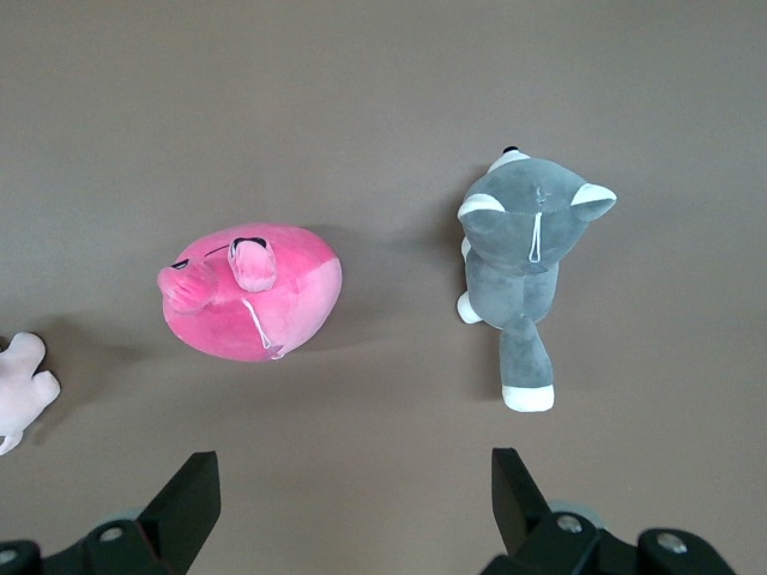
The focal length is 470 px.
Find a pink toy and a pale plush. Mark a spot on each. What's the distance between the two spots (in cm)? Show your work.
Pink toy: pixel (254, 290), depth ≈ 39.9 cm
Pale plush: pixel (22, 389), depth ≈ 54.5 cm
Difference in the image plane ≈ 34.0 cm
Depth difference = 54.5 − 39.9 = 14.6 cm
Total distance = √(difference in the image plane² + depth difference²) = √(34.0² + 14.6²) = 37.0 cm
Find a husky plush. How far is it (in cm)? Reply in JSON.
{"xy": [524, 260], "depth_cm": 43.7}
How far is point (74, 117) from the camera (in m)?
0.561
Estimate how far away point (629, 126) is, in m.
0.551
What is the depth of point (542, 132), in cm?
55.4
